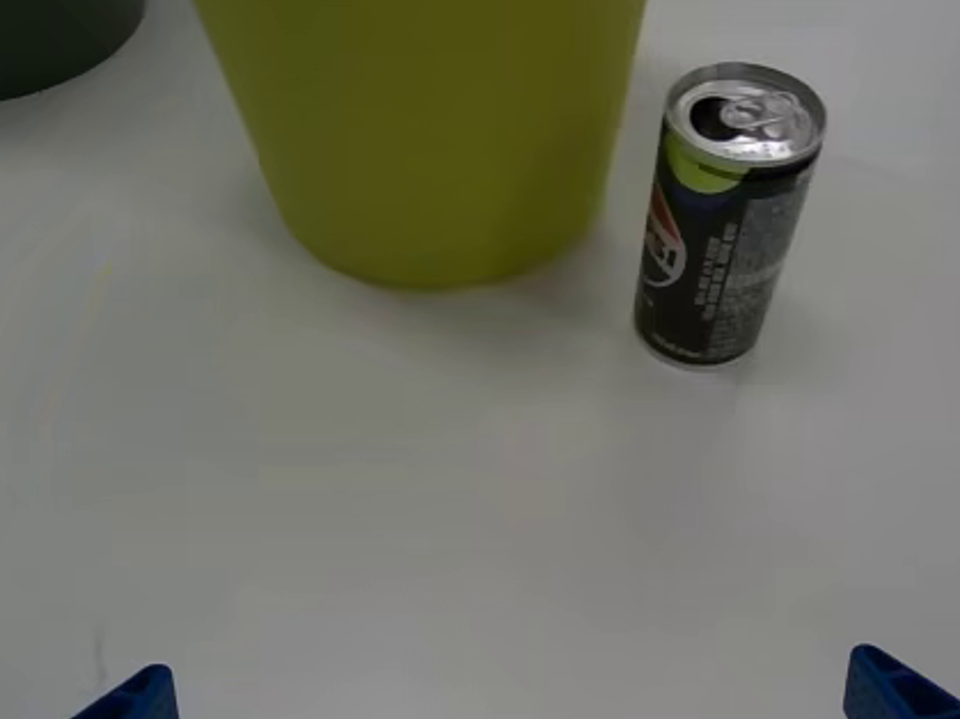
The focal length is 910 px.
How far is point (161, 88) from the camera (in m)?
0.47
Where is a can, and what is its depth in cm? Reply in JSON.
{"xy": [734, 170], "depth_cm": 27.8}
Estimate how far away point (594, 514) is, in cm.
31.8
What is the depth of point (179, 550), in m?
0.31
